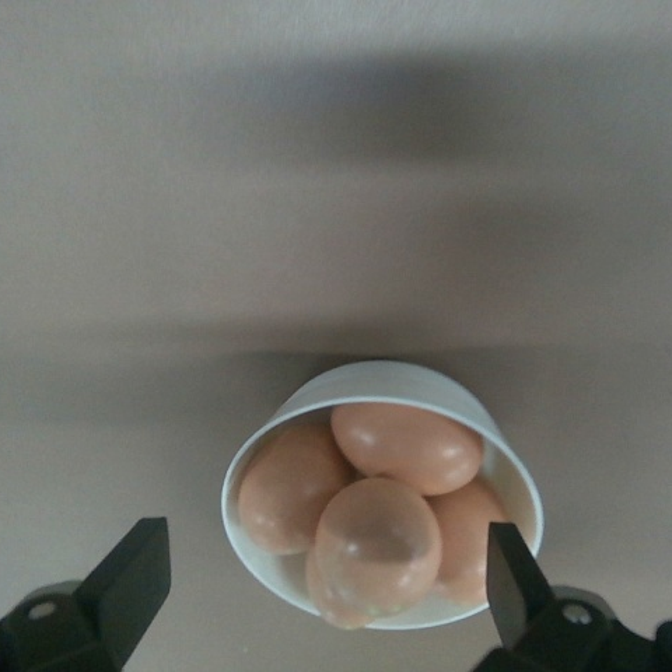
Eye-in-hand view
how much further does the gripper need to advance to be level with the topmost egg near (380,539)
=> 1.9 cm
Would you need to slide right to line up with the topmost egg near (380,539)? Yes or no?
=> yes
